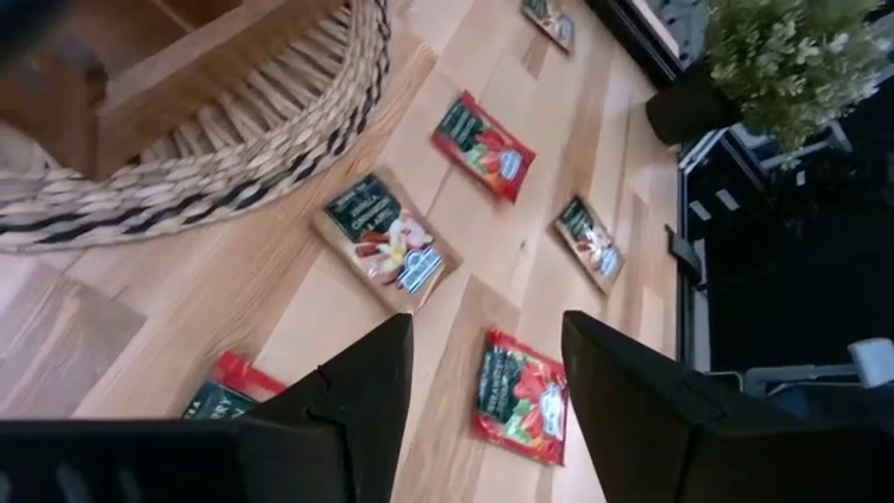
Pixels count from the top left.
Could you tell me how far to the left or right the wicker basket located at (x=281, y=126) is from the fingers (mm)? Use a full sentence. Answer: Taken left-right from the claw, the wicker basket located at (x=281, y=126) is located 98 mm to the left.
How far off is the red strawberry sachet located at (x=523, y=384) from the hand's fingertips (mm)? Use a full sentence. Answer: From the fingertips, the distance to the red strawberry sachet located at (x=523, y=384) comes to 185 mm.
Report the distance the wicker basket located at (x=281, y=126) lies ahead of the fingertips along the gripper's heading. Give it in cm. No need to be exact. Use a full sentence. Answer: Only counting the approach direction, the wicker basket located at (x=281, y=126) is forward of the fingertip plane by 15 cm.
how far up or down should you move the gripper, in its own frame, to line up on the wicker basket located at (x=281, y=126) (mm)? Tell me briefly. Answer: Move 39 mm up.
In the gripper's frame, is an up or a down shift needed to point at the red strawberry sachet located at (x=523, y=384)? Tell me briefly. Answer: It's down in the gripper's frame.
